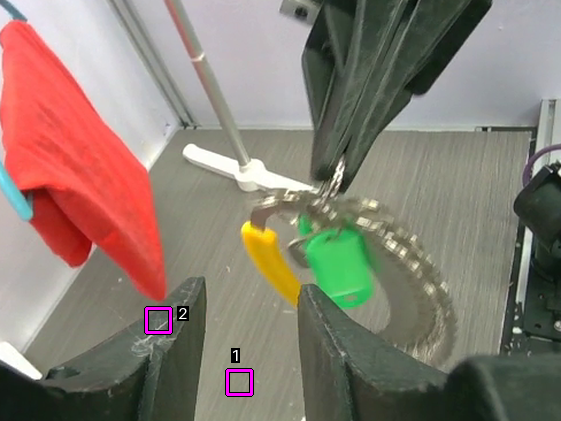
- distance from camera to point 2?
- Roughly 101 millimetres from the viewpoint.
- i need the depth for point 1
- 578 millimetres from the camera.
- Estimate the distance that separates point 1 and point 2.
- It's about 518 millimetres.
